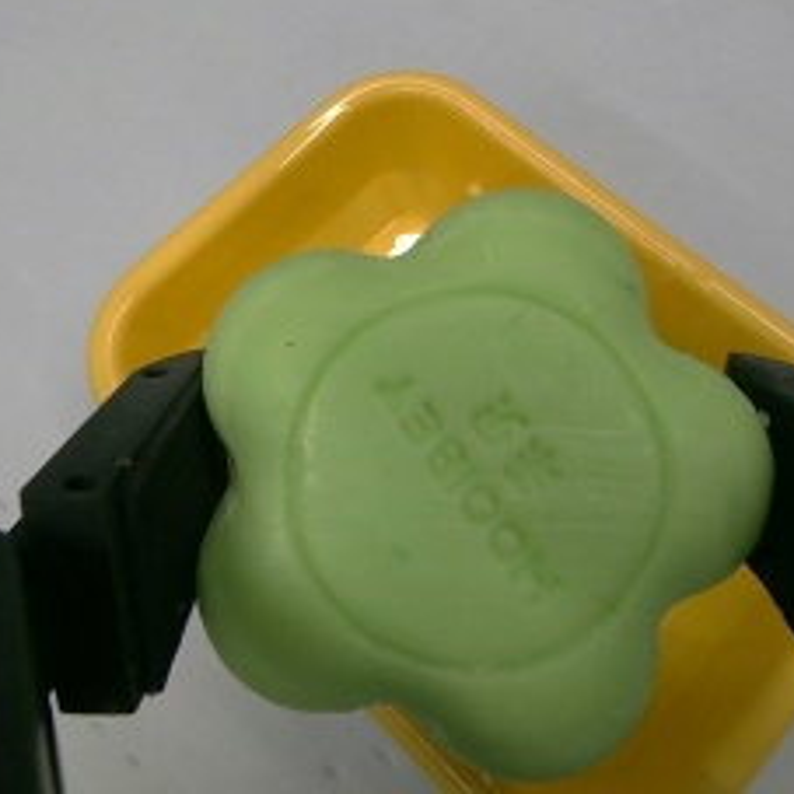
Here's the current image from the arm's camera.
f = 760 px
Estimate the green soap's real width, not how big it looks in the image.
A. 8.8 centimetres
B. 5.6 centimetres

B

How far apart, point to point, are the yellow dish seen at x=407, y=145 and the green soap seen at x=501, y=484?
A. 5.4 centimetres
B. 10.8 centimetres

B

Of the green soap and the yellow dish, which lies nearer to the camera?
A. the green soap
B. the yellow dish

A

